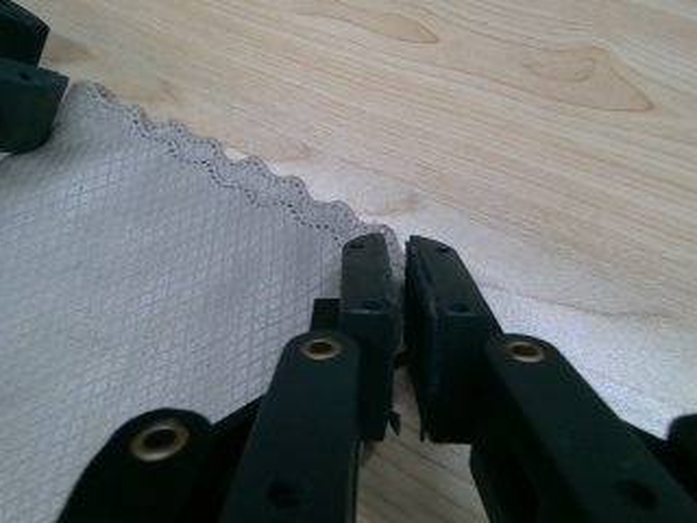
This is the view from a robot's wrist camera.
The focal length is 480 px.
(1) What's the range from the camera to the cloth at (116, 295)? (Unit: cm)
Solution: 11.7 centimetres
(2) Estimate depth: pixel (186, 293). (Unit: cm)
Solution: 11.7 centimetres
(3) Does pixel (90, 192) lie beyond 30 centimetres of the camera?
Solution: no
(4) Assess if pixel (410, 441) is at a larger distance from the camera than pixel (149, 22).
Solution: no
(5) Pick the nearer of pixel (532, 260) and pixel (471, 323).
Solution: pixel (471, 323)
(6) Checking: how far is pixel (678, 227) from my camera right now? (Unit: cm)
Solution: 11.8 centimetres
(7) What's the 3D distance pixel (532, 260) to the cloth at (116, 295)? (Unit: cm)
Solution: 10.3 centimetres
